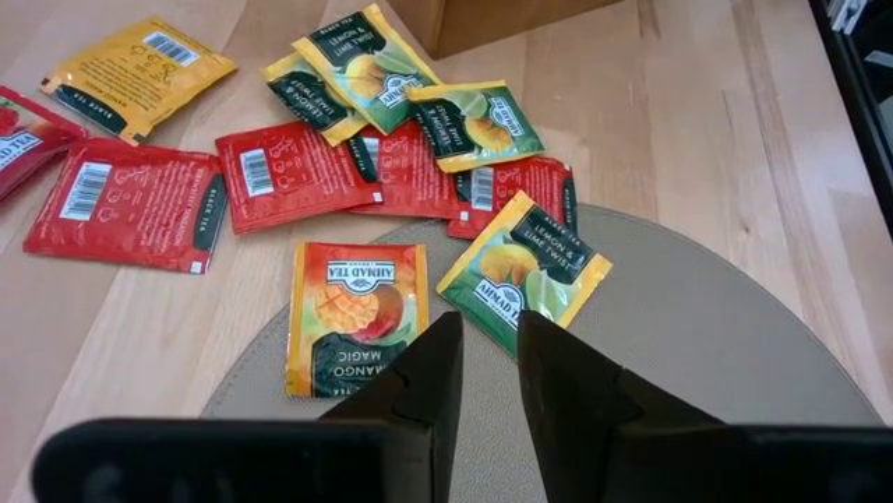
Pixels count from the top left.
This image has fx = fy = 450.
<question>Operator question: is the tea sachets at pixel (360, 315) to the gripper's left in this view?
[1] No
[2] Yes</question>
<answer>[2]</answer>
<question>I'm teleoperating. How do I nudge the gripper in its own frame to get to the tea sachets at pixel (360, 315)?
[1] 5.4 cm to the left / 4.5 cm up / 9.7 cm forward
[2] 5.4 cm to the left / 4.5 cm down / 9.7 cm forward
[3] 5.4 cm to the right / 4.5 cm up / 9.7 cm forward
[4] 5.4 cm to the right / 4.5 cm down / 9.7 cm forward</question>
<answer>[2]</answer>
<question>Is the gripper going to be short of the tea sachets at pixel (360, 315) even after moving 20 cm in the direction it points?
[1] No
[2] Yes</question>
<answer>[1]</answer>
